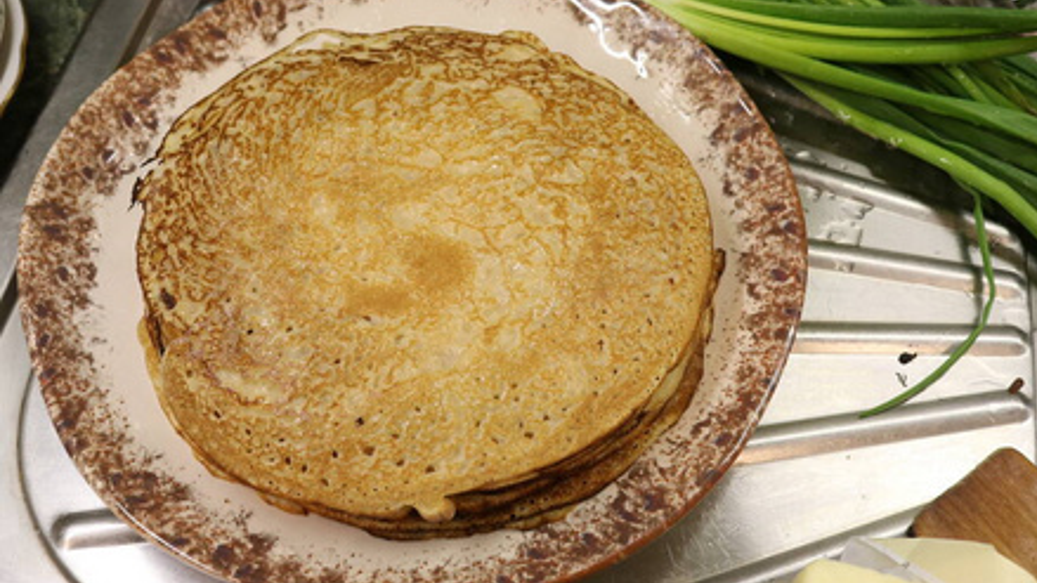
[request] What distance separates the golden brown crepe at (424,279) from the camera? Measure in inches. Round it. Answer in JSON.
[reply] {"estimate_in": 17}
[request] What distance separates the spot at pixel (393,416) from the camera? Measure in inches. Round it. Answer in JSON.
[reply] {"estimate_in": 16}
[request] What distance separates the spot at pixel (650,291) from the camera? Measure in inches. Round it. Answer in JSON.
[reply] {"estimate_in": 17}
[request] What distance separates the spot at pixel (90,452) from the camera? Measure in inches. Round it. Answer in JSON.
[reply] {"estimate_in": 17}
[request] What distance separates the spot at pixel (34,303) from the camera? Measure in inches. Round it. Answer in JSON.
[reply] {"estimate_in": 18}
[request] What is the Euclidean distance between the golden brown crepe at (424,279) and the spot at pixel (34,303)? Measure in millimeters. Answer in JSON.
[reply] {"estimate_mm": 151}
